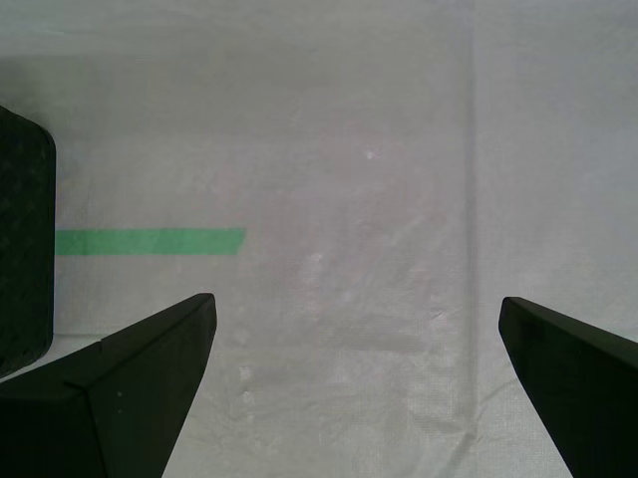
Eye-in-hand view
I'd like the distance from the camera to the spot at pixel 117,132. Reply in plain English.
From the viewpoint of this photo, the spot at pixel 117,132 is 278 millimetres away.

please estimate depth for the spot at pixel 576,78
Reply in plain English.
The z-distance from the camera to the spot at pixel 576,78 is 269 millimetres.

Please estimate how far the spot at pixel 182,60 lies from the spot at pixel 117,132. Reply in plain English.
The Euclidean distance from the spot at pixel 182,60 to the spot at pixel 117,132 measures 71 millimetres.

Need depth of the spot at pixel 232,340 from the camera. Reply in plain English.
The spot at pixel 232,340 has a depth from the camera of 277 millimetres.

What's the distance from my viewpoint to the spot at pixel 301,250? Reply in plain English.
The depth of the spot at pixel 301,250 is 275 millimetres.

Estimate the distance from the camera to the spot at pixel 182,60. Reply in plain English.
The distance from the camera to the spot at pixel 182,60 is 276 millimetres.

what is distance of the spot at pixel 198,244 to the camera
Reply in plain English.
The estimated depth of the spot at pixel 198,244 from the camera is 277 millimetres.

